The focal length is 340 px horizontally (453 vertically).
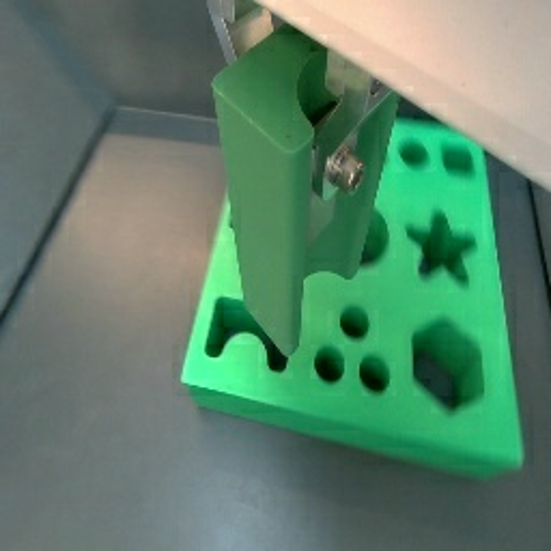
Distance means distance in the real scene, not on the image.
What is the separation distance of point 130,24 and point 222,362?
0.316 metres

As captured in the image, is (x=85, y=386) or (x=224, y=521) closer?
(x=224, y=521)

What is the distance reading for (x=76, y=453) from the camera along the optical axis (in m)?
0.272

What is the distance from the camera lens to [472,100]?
61 millimetres

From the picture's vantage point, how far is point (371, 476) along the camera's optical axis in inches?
10.08

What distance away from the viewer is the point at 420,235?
288mm

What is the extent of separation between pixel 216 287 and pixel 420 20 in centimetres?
22.3

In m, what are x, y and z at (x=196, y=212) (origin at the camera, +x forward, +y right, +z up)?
(0.365, -0.079, 0.052)

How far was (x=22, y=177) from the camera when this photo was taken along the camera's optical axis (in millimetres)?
357

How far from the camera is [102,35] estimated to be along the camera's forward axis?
390mm

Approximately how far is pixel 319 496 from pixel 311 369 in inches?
3.02

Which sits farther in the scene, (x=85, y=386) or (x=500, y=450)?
(x=85, y=386)

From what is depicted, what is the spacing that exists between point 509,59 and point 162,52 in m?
0.406

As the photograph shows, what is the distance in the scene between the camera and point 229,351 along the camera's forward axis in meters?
0.248

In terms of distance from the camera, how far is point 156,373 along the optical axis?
29.6cm

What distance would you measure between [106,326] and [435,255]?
31.0 cm

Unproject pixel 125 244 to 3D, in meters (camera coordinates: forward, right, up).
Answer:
(0.353, -0.151, 0.025)

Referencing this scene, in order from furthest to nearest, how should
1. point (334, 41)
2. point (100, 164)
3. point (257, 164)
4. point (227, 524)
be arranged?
point (100, 164) → point (227, 524) → point (257, 164) → point (334, 41)

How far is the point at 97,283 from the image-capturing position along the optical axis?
0.336 metres

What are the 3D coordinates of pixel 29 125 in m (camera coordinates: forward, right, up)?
(0.369, -0.267, 0.125)

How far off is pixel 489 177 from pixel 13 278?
50.6 centimetres

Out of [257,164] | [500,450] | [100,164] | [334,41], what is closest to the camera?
[334,41]

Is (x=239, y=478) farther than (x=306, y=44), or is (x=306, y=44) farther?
(x=239, y=478)
